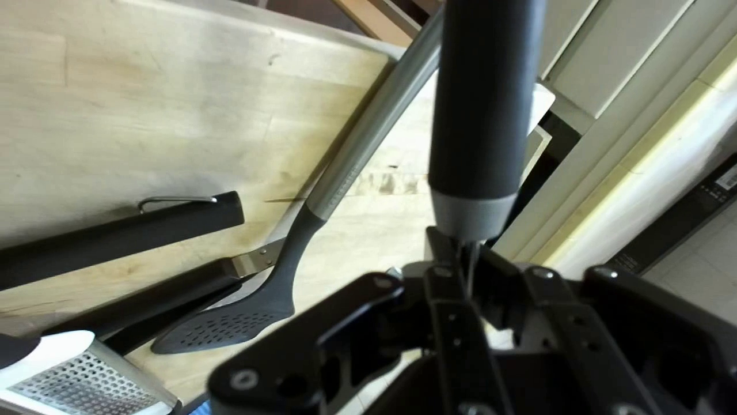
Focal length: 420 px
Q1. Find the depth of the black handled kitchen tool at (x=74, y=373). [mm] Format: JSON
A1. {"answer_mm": 288}

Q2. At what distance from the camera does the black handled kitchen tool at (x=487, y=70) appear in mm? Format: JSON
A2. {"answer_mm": 124}

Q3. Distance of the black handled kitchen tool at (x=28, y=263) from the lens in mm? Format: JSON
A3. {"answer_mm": 217}

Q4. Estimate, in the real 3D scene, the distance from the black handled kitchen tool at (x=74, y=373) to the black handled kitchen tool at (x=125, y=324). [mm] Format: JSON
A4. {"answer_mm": 46}

